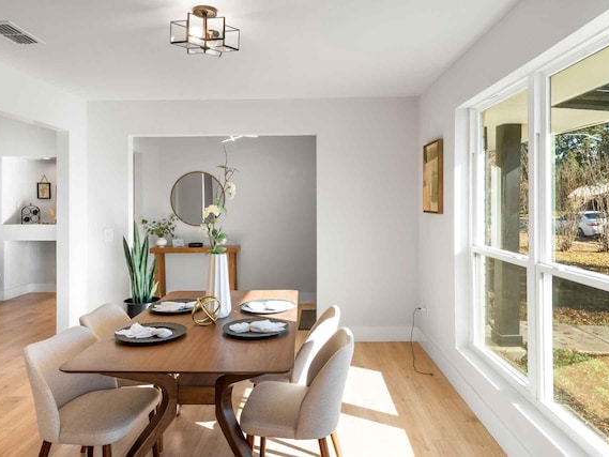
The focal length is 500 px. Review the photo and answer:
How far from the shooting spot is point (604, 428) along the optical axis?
2.05 meters

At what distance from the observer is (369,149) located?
16.0ft

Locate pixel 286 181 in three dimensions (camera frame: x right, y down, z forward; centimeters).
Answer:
(-25, -65, 683)

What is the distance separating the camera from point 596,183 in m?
2.11

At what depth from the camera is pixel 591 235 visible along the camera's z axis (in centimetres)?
213

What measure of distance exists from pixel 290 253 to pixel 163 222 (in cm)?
177

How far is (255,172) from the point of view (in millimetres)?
6816

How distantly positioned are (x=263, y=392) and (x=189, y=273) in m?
4.52

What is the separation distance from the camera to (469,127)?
365 cm

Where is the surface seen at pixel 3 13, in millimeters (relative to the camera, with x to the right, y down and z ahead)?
(-1632, -1167, 2654)

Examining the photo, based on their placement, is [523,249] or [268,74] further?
[268,74]

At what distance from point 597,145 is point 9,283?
24.8 feet

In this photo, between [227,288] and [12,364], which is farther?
[12,364]

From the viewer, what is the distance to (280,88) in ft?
14.5

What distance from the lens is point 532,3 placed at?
2.41 metres

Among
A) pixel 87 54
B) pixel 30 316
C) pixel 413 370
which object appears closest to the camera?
pixel 87 54

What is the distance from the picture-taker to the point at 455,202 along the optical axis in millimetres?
3676

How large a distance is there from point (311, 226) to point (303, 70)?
3.26m

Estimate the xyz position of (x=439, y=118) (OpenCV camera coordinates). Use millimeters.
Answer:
(1116, -913, 4130)

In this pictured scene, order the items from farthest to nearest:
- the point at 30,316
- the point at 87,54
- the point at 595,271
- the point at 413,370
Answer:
1. the point at 30,316
2. the point at 413,370
3. the point at 87,54
4. the point at 595,271

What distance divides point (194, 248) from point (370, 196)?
253 centimetres

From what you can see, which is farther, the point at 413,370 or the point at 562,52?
the point at 413,370

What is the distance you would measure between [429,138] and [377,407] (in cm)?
238
